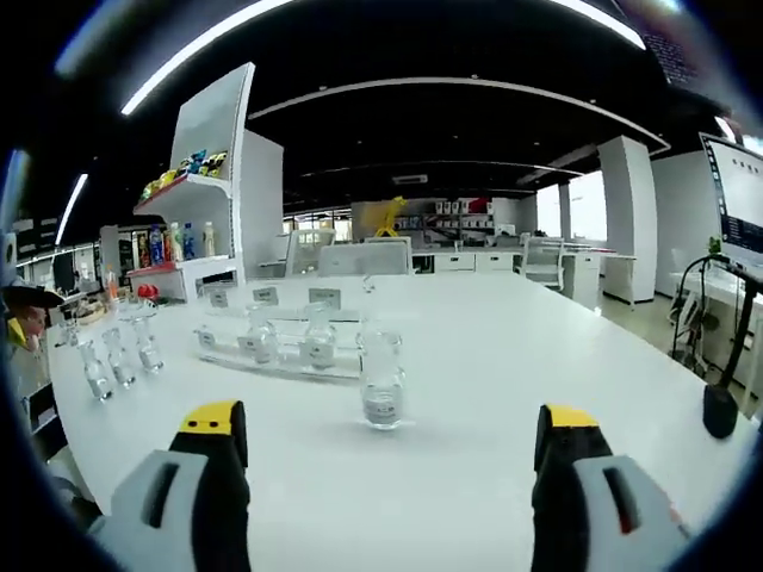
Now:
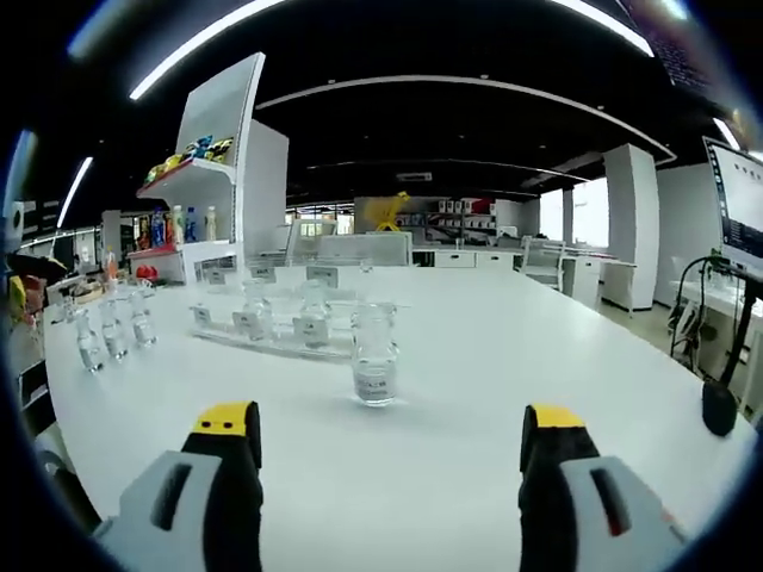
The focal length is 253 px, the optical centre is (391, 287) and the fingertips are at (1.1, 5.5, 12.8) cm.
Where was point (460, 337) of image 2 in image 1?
[464, 350]
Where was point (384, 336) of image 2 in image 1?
[391, 363]
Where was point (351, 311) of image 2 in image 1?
[355, 331]
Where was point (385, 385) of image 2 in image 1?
[394, 410]
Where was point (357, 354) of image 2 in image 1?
[364, 380]
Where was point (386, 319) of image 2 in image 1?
[391, 347]
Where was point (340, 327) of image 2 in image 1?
[345, 346]
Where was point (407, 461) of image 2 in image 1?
[417, 482]
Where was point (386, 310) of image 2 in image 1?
[392, 339]
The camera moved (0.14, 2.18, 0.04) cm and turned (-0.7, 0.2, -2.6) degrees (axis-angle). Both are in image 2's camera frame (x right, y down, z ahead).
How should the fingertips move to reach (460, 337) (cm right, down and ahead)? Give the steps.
In image 1: (464, 350)
Lens distortion: too large to triangulate
Depth ≈ 37.8 cm
Right of the camera ≈ 10.7 cm
Down from the camera ≈ 7.9 cm
From the fingertips = (right, down, depth) - fingertips = (10.7, 7.9, 37.8) - (1.1, 5.5, 12.8) = (9.6, 2.4, 25.0) cm
Between the fingers? no
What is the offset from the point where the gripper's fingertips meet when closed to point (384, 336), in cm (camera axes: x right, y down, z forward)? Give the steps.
In image 1: (391, 363)
Lens distortion: too large to triangulate
Depth ≈ 21.2 cm
Right of the camera = (x - centre x) × depth / focal length = (384 - 391) × 21.2 / 253 = -0.6 cm
Down from the camera = (y - centre y) × depth / focal length = (336 - 287) × 21.2 / 253 = 4.1 cm
From the fingertips = (right, down, depth) - fingertips = (-0.6, 4.1, 21.2) - (1.1, 5.5, 12.8) = (-1.7, -1.4, 8.4) cm
Between the fingers? no
